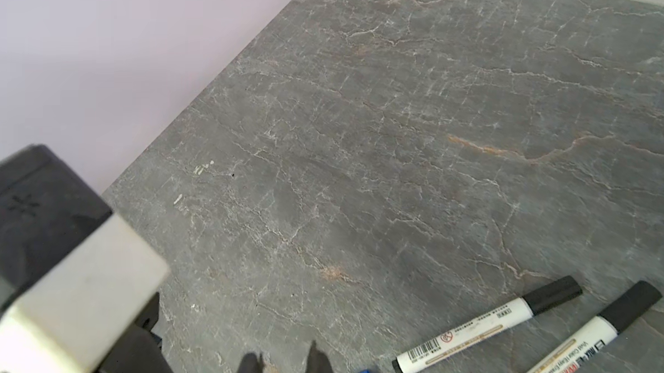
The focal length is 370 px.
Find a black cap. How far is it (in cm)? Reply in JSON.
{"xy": [643, 296], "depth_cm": 23.2}
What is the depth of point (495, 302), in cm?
28.0
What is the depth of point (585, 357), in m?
0.232
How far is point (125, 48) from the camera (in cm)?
59.8
